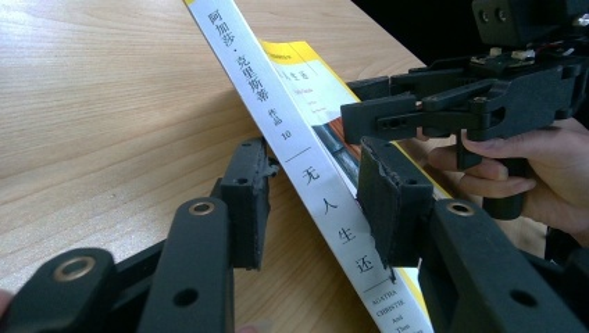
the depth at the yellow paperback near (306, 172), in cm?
~10.7 cm.

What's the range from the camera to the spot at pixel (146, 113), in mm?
~164 mm.

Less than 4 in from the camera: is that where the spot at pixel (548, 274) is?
Yep.

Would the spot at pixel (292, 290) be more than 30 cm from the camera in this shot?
Nope.

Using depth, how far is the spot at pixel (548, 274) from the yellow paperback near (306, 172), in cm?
~6.9 cm.

